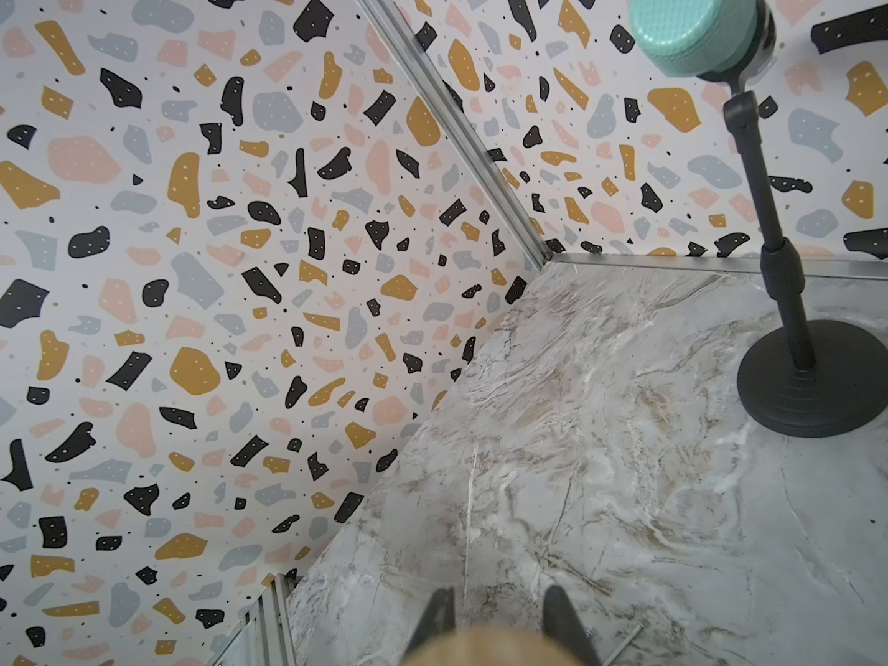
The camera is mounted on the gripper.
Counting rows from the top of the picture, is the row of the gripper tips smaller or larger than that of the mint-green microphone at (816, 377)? Larger.
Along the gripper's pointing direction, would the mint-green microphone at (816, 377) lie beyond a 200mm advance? Yes.
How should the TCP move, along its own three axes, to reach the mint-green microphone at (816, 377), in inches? Right by 10.8in, then down by 3.1in, then forward by 10.4in.
